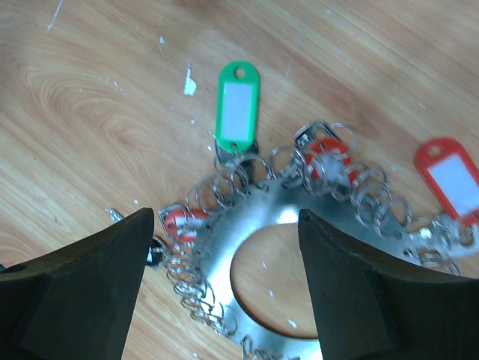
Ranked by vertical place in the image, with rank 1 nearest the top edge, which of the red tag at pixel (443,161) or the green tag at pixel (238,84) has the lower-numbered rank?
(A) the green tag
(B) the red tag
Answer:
(A) the green tag
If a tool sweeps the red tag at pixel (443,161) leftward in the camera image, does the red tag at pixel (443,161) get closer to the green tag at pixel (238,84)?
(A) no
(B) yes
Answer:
(B) yes
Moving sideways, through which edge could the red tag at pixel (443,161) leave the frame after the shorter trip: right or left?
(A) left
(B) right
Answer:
(B) right
